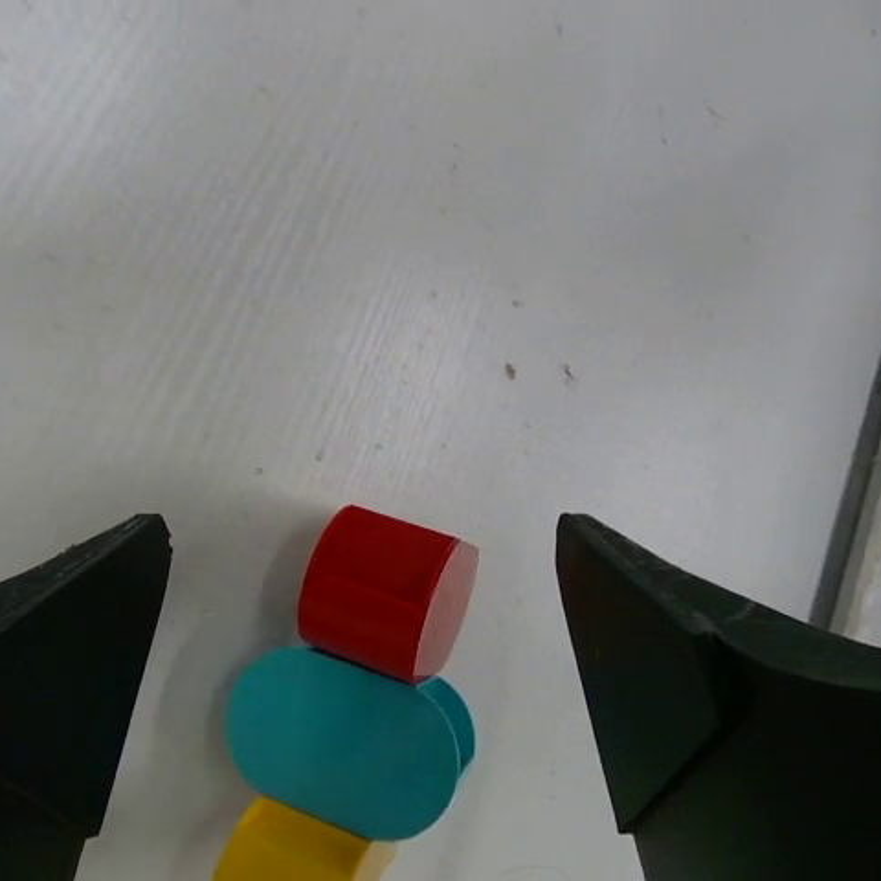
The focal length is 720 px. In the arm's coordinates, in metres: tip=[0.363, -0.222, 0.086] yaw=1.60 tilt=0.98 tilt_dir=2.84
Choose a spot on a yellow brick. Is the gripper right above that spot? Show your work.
Yellow brick: pixel (279, 843)
Where the gripper would land: (258, 508)
Gap right in the image ≈ -0.007 m, after correcting for the viewing angle (in raw pixels, the point is right of the landing spot)
Gap up in the image ≈ -0.079 m
Image right, in the arm's axes = (cos(yaw), sin(yaw)) = (cos(1.60), sin(1.60)) = (-0.029, 1.000)
Image up, in the arm's axes = (-sin(yaw), cos(yaw)) = (-1.000, -0.029)
Move = gap right × image right + gap up × image up = -0.007 × (-0.029, 1.000) + (-0.079) × (-1.000, -0.029) = (0.079, -0.005) m
Target = tip + move = (0.363, -0.222) + (0.079, -0.005) = (0.442, -0.227) m
Length of the move = √(0.079² + (-0.005)²) = 0.079 m
Lined up (within 0.02 m)? 0.079 ≥ 0.02, so no
